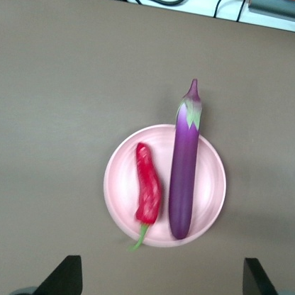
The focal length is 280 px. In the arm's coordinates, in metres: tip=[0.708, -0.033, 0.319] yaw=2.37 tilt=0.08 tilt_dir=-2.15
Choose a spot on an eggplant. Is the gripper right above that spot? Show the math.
Eggplant: at (186, 171)
Going straight down, the gripper lands at: (176, 207)
Gap right in the image ~ 0.016 m
Gap up in the image ~ 0.056 m
Image right, in the arm's axes = (cos(yaw), sin(yaw)) = (cos(2.37), sin(2.37)) = (-0.717, 0.697)
Image up, in the arm's axes = (-sin(yaw), cos(yaw)) = (-0.697, -0.717)
Move = gap right * image right + gap up * image up = 0.016 * (-0.717, 0.697) + 0.056 * (-0.697, -0.717) = (-0.051, -0.029) m
Goal = tip + move = (0.708, -0.033) + (-0.051, -0.029) = (0.657, -0.062) m
Length of the move = sqrt((-0.051)**2 + (-0.029)**2) = 0.059 m
Lined up (within 0.02 m)? 0.059 >= 0.02, so no
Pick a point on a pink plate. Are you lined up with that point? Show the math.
Pink plate: at (210, 185)
Going straight down, the gripper lands at: (176, 207)
Gap right in the image ~ 0.056 m
Gap up in the image ~ 0.031 m
Image right, in the arm's axes = (cos(yaw), sin(yaw)) = (cos(2.37), sin(2.37)) = (-0.717, 0.697)
Image up, in the arm's axes = (-sin(yaw), cos(yaw)) = (-0.697, -0.717)
Move = gap right * image right + gap up * image up = 0.056 * (-0.717, 0.697) + 0.031 * (-0.697, -0.717) = (-0.062, 0.017) m
Goal = tip + move = (0.708, -0.033) + (-0.062, 0.017) = (0.646, -0.016) m
Length of the move = sqrt((-0.062)**2 + 0.017**2) = 0.064 m
Lined up (within 0.02 m)? 0.064 >= 0.02, so no
